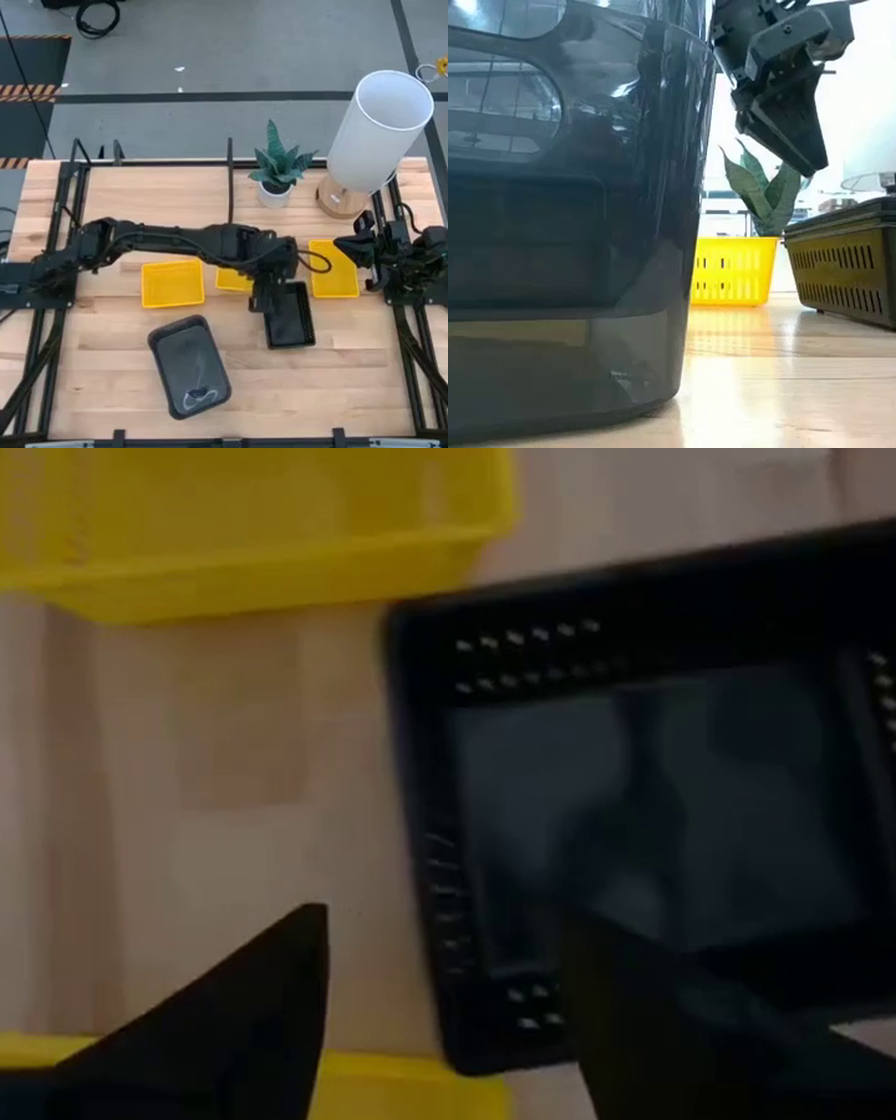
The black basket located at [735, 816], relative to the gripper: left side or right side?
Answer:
Measured against the claw, the black basket located at [735, 816] lies right.
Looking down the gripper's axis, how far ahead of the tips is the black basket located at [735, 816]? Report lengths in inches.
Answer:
The fingertips would come level with the black basket located at [735, 816] after a forward move of 4.6 in.
